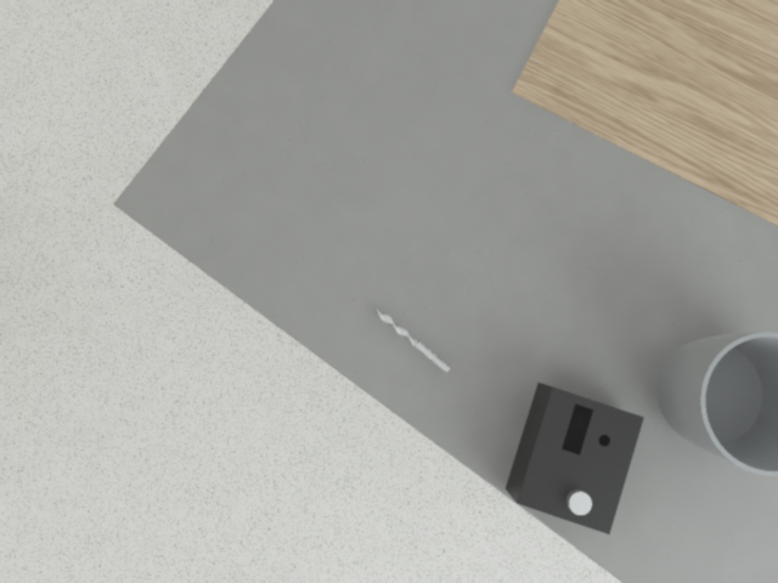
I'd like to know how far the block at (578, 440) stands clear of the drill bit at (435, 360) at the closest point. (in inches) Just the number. 3
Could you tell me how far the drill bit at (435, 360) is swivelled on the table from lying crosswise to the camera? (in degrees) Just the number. 40
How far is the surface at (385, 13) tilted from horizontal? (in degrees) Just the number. 0
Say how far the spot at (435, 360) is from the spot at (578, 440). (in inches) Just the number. 5
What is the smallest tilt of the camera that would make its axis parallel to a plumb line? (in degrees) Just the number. 4
